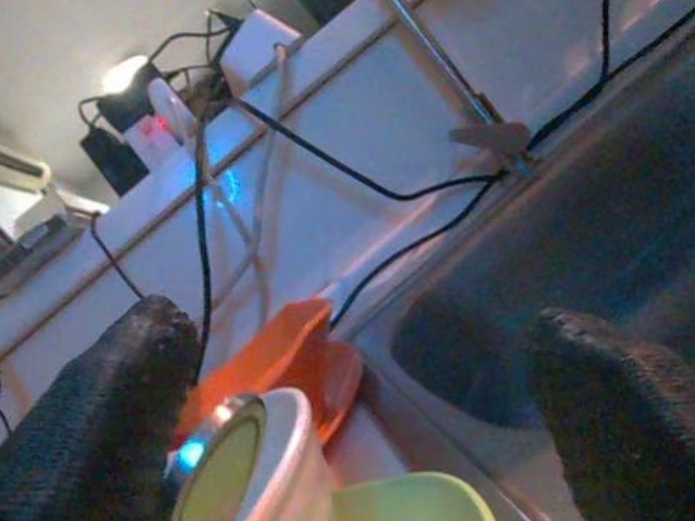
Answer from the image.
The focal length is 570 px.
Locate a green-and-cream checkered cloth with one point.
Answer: No green-and-cream checkered cloth in view, so I can't say.
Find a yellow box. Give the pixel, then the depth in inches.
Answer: I can't tell, because I don't see any yellow box.
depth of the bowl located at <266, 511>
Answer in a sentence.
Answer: It's 6 in away.
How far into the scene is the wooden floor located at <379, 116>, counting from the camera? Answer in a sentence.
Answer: I can't see the wooden floor here.
